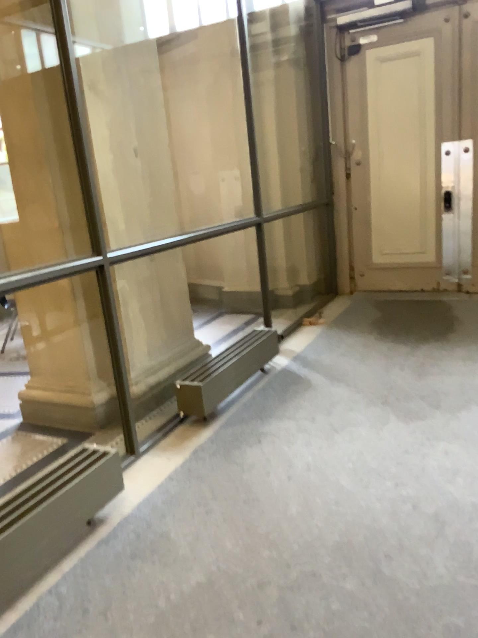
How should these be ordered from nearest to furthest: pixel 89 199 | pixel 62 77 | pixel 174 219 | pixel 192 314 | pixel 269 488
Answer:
pixel 269 488, pixel 89 199, pixel 62 77, pixel 174 219, pixel 192 314

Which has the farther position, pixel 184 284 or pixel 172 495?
pixel 184 284

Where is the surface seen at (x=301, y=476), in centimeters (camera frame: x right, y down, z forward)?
(31, 79, 262)

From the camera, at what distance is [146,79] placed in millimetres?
3617

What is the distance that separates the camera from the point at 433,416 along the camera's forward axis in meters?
3.11

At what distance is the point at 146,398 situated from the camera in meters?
3.60

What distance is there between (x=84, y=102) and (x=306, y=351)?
2570 millimetres

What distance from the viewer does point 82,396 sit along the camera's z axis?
353cm

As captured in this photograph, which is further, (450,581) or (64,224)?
(64,224)

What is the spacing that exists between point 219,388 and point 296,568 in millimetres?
1498

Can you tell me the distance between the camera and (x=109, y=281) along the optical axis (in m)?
2.74

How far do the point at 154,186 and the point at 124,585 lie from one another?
2.62 m

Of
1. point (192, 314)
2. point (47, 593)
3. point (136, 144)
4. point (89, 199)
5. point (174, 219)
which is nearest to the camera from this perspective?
point (47, 593)

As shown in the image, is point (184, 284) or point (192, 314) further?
point (192, 314)

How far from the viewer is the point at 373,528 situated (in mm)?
2184

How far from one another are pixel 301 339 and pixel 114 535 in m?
2.87

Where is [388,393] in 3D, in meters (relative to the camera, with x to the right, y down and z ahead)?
(0.99, 0.51, 3.49)

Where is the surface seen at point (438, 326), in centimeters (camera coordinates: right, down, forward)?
(183, 9, 484)

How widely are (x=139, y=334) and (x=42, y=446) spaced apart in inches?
37.3

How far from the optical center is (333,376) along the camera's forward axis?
3893mm

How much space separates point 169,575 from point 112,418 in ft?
5.14

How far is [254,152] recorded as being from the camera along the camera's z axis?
429cm

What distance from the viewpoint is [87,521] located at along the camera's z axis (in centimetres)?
234
